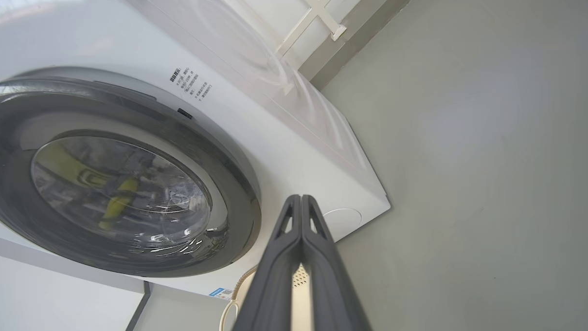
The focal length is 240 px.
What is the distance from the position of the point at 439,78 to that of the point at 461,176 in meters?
0.302

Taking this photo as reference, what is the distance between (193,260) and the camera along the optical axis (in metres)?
0.502

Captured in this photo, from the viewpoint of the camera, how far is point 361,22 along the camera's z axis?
3.116 feet

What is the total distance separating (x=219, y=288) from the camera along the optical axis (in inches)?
26.03

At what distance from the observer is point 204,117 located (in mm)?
333

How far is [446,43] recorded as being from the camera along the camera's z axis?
2.140ft

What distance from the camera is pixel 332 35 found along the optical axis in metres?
1.041

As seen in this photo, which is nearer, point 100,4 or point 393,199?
point 100,4

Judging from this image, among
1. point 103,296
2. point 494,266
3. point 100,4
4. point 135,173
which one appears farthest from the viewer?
point 103,296

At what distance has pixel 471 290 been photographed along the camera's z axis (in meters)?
0.351

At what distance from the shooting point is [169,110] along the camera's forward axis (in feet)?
0.948

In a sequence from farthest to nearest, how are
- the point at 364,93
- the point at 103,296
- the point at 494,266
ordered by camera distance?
the point at 103,296, the point at 364,93, the point at 494,266

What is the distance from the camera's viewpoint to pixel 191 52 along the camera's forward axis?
28.0 cm

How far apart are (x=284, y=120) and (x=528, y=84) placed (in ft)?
1.564

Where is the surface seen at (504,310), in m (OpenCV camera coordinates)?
(0.287, 0.198, 0.310)

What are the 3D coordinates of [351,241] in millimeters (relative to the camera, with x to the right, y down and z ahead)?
(137, 183, 566)

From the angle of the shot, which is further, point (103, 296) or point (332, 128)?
point (103, 296)

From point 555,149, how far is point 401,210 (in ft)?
0.877

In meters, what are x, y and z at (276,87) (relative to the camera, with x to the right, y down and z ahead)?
(-0.031, -0.140, 0.424)

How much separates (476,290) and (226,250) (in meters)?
0.430

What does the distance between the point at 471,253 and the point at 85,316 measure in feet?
6.228

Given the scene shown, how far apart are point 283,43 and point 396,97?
600mm
